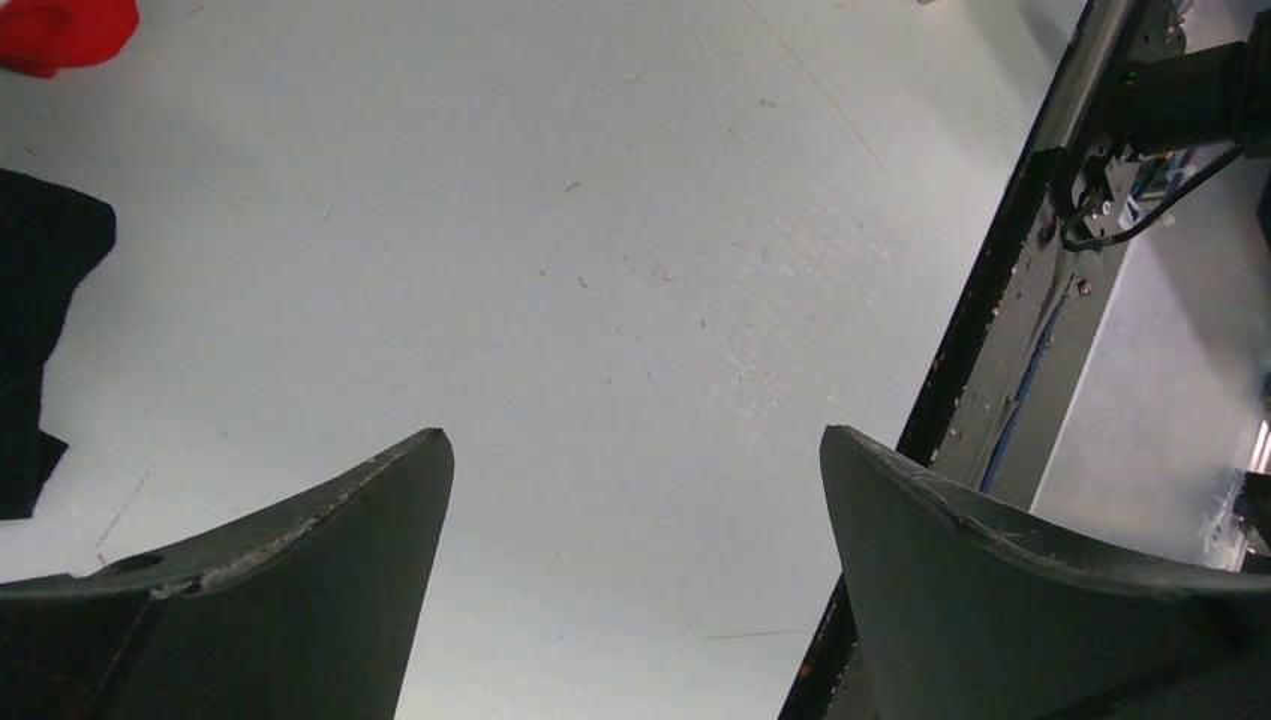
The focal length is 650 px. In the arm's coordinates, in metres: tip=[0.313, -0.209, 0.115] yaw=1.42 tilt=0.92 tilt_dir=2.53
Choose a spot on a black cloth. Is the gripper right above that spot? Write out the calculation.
Black cloth: pixel (54, 224)
Where the gripper would land: (488, 393)
Offset right in the picture ≈ -0.116 m
Offset up in the picture ≈ 0.052 m
Picture right, in the arm's axes = (cos(yaw), sin(yaw)) = (cos(1.42), sin(1.42)) = (0.150, 0.989)
Picture up, in the arm's axes = (-sin(yaw), cos(yaw)) = (-0.989, 0.150)
Move = offset right · picture right + offset up · picture up = -0.116 · (0.150, 0.989) + 0.052 · (-0.989, 0.150) = (-0.069, -0.107) m
Target = tip + move = (0.313, -0.209) + (-0.069, -0.107) = (0.244, -0.316) m
Distance to move = √((-0.069)² + (-0.107)²) = 0.127 m
Lined up (within 0.02 m)? 0.127 ≥ 0.02, so no
